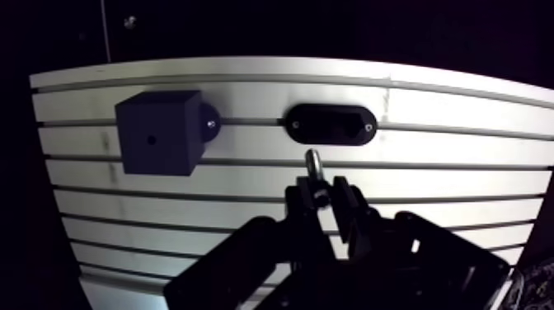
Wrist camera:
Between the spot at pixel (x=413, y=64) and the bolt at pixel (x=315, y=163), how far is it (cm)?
About 22.0 centimetres
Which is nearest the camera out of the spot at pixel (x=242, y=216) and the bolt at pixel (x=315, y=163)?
The bolt at pixel (x=315, y=163)
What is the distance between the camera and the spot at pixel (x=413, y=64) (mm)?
About 323 millimetres
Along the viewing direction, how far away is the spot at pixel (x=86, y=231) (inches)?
About 17.1 inches
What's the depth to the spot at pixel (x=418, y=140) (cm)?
About 35.4 centimetres
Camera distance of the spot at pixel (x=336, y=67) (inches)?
About 12.9 inches
